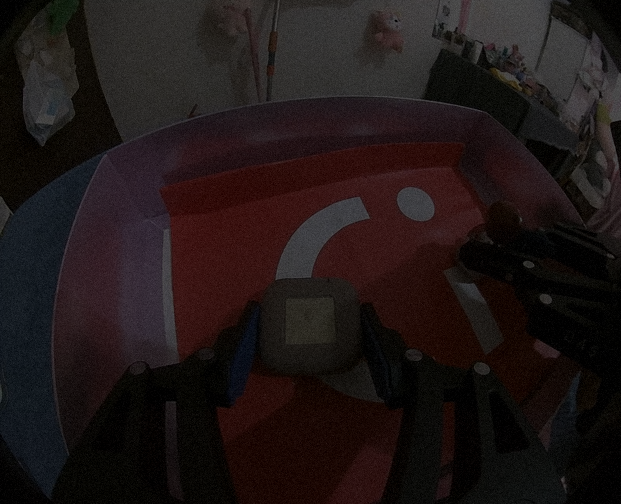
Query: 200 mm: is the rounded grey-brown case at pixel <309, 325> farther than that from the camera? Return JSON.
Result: {"answer": false}
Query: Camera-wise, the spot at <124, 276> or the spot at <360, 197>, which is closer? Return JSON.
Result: {"answer": "spot at <124, 276>"}
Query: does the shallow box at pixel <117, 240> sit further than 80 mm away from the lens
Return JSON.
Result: {"answer": true}
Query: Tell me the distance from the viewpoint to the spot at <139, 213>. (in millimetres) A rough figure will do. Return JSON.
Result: {"answer_mm": 144}
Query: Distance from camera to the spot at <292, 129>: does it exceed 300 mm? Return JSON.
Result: {"answer": false}
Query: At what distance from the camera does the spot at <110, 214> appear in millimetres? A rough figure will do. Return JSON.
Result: {"answer_mm": 105}
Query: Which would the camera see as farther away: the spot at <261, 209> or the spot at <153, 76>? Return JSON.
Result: {"answer": "spot at <153, 76>"}
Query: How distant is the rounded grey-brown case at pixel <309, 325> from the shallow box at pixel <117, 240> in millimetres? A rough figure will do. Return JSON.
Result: {"answer_mm": 123}
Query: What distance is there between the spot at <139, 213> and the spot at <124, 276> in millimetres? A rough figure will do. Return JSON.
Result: {"answer_mm": 53}
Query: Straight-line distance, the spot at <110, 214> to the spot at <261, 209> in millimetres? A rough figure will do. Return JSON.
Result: {"answer_mm": 101}
